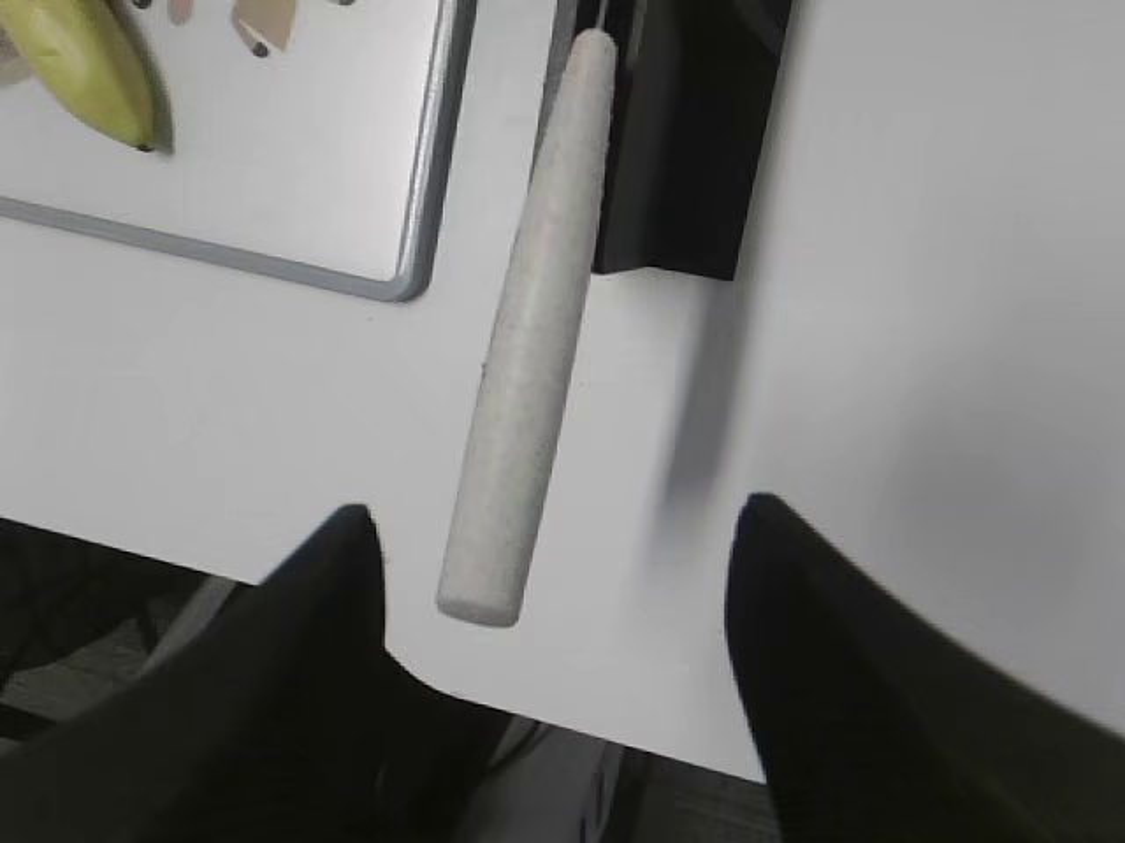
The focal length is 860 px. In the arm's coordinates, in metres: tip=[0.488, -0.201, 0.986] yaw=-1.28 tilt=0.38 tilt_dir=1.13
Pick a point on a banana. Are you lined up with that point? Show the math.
Banana: at (72, 43)
Where the gripper would land: (704, 366)
Gap right in the picture ≈ -0.217 m
Gap up in the picture ≈ 0.112 m
Picture right, in the arm's axes = (cos(yaw), sin(yaw)) = (cos(-1.28), sin(-1.28)) = (0.287, -0.958)
Picture up, in the arm's axes = (-sin(yaw), cos(yaw)) = (0.958, 0.287)
Move = gap right · picture right + gap up · picture up = -0.217 · (0.287, -0.958) + 0.112 · (0.958, 0.287) = (0.045, 0.240) m
New position = tip + move = (0.488, -0.201) + (0.045, 0.240) = (0.533, 0.039) m
Length of the move = √(0.045² + 0.240²) = 0.244 m
Lined up (within 0.02 m)? 0.244 ≥ 0.02, so no
